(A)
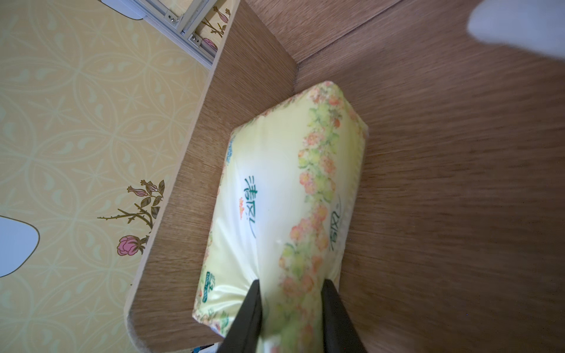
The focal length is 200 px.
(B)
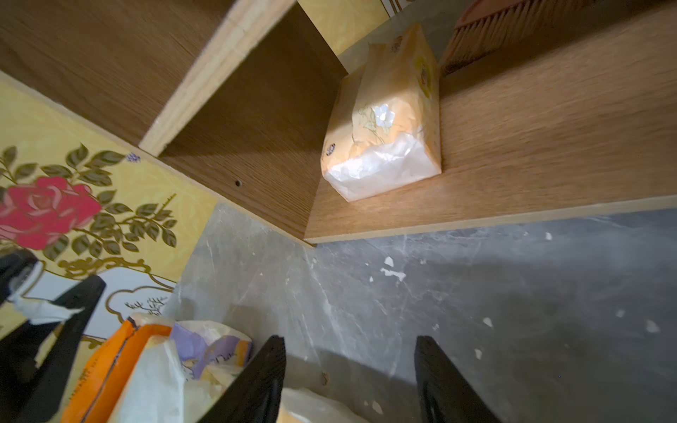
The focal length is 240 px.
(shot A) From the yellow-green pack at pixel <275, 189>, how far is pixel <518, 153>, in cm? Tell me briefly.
Roughly 10.4cm.
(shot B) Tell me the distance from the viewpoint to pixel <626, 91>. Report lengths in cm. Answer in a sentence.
The camera is 12.9cm from pixel <626, 91>.
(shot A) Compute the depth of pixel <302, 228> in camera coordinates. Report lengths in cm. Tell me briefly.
Close to 8.1cm.
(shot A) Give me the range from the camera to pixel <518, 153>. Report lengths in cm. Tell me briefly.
Around 8.3cm.
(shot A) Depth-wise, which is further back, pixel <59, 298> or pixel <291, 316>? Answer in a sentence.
Pixel <59, 298> is further away.
